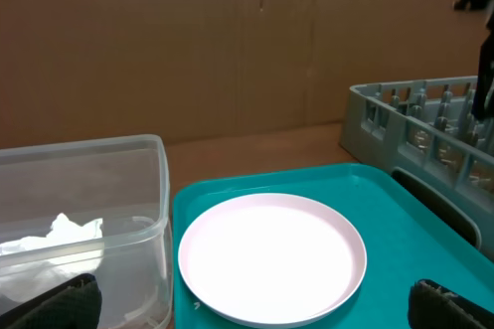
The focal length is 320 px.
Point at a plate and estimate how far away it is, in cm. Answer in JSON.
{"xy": [271, 250], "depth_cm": 34.4}
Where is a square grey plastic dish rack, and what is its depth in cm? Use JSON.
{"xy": [412, 133], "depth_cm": 42.6}
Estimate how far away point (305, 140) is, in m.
0.615
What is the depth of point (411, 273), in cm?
31.9
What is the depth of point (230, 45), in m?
0.551
